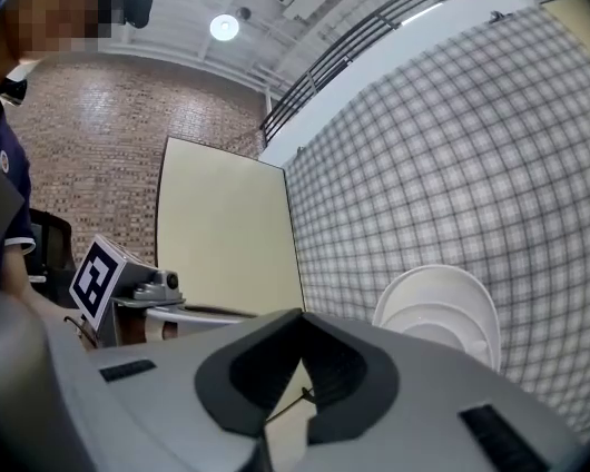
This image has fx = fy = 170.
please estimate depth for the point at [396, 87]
20.5in
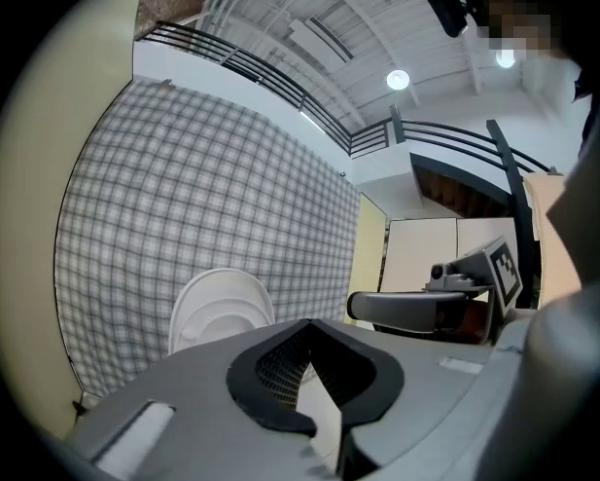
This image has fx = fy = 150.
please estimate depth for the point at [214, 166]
15.9in
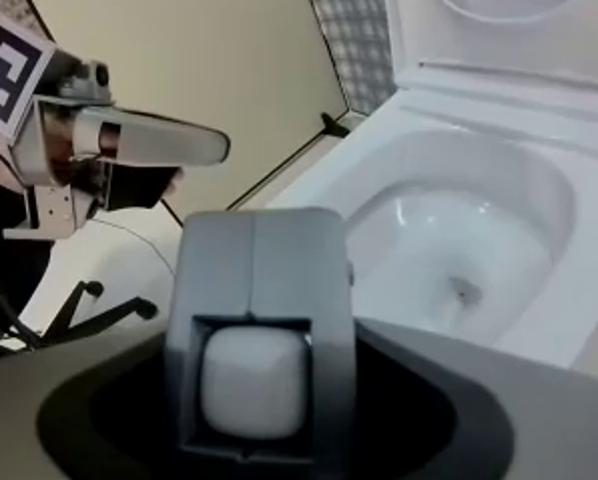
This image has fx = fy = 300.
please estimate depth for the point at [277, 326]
3.3in
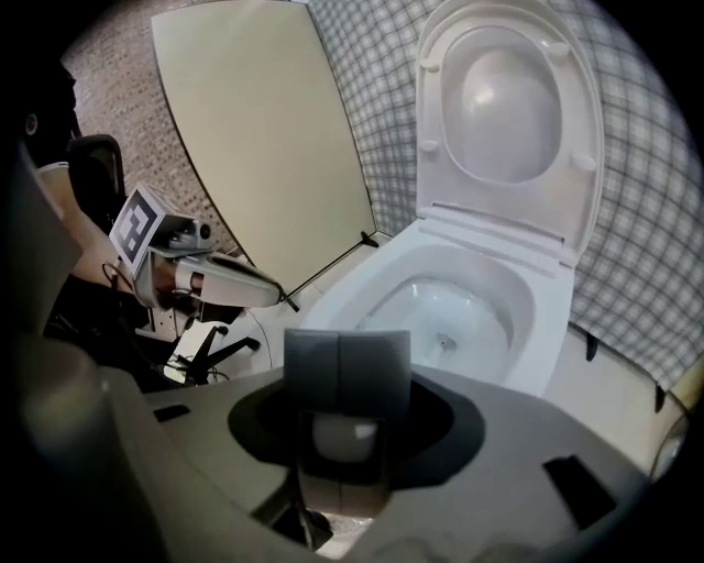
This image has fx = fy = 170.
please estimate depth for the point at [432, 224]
14.1in
